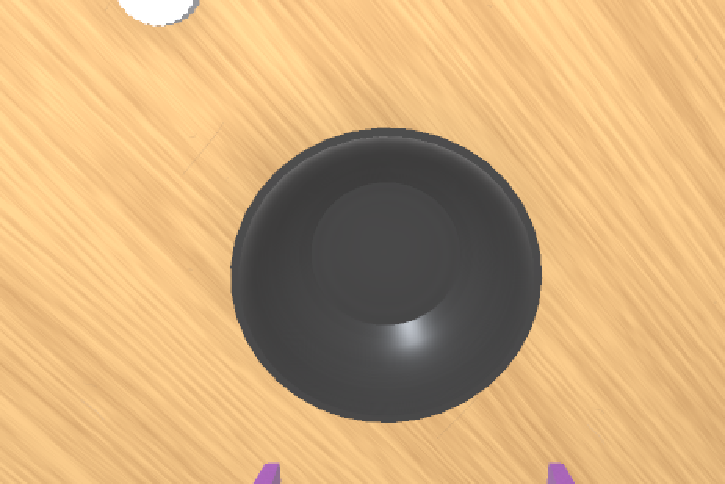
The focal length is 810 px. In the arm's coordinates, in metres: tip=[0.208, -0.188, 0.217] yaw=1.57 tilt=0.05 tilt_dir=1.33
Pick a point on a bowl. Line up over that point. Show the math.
Bowl: at (385, 274)
Spot straight below the gripper: (394, 262)
Gap right in the picture ≈ -0.004 m
Gap up in the picture ≈ -0.006 m
Picture right, in the arm's axes = (cos(yaw), sin(yaw)) = (cos(1.57), sin(1.57)) = (0.001, 1.000)
Picture up, in the arm's axes = (-sin(yaw), cos(yaw)) = (-1.000, 0.001)
Move = gap right × picture right + gap up × picture up = -0.004 × (0.001, 1.000) + (-0.006) × (-1.000, 0.001) = (0.006, -0.004) m
Target = tip + move = (0.208, -0.188) + (0.006, -0.004) = (0.214, -0.192) m
Distance to move = √(0.006² + (-0.004)²) = 0.007 m
Lined up before the move (within 0.02 m)? 0.007 < 0.02, so yes
